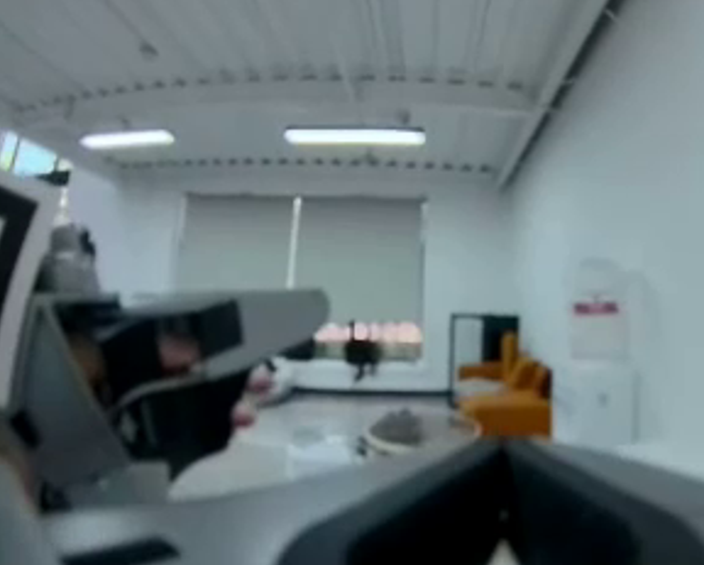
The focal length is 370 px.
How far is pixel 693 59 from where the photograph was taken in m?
0.78

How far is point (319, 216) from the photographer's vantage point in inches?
197.76

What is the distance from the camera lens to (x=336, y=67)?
269.2cm

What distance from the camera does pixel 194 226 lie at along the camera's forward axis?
17.921ft

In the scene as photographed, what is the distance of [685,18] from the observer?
2.542 feet

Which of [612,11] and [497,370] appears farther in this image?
[497,370]

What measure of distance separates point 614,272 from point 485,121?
2.43m

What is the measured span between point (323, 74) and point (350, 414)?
3.23 meters

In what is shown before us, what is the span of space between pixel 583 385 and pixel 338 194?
4.17m

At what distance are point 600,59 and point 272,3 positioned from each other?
2.05 meters

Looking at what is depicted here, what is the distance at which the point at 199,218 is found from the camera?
5446 millimetres

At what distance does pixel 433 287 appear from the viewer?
4.62 metres

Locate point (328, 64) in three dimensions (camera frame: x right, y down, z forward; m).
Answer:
(-0.268, -1.636, 2.669)

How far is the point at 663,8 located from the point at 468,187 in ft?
12.02

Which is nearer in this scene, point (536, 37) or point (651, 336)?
point (651, 336)

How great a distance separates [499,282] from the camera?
4.37 metres

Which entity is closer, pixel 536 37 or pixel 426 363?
pixel 536 37

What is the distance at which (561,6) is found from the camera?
5.139 ft

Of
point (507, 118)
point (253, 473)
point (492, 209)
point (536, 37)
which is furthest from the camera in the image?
point (492, 209)

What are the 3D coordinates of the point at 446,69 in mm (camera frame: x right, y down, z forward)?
(609, -1607, 2471)

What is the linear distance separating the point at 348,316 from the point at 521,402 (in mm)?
3091

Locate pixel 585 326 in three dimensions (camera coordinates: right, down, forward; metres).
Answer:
(0.983, 0.208, 1.356)

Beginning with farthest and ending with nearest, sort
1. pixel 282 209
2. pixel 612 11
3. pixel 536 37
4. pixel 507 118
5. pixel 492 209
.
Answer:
1. pixel 282 209
2. pixel 492 209
3. pixel 507 118
4. pixel 536 37
5. pixel 612 11
